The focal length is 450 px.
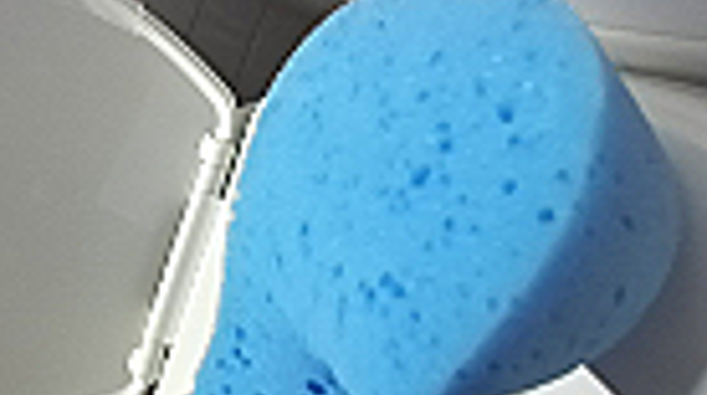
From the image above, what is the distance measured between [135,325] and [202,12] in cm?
37.9

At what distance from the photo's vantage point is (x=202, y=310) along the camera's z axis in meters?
0.33

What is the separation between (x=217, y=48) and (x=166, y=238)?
307mm

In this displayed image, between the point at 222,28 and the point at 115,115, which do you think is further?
the point at 222,28

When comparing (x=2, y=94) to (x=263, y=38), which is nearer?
(x=2, y=94)

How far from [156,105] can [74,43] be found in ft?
0.21

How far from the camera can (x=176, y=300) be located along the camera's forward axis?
348 mm

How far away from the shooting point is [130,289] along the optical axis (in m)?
0.35

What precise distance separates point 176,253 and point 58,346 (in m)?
0.12

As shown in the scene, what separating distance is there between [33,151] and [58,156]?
0.02m

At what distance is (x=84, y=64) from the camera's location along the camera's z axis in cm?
30.1

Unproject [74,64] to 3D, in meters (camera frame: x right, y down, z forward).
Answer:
(-0.193, -0.092, 0.299)

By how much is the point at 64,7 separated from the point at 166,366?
0.909 ft

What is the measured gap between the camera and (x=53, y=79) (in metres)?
0.30

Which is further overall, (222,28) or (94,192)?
(222,28)

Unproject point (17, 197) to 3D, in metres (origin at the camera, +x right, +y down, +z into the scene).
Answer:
(-0.244, 0.000, 0.308)

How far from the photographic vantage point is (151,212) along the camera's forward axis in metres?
0.34

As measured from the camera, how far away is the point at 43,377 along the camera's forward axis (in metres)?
0.33

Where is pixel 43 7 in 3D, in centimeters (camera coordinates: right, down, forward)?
(-20.4, -12.5, 28.3)

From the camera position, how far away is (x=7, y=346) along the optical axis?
1.045ft

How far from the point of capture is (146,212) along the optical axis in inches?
13.51
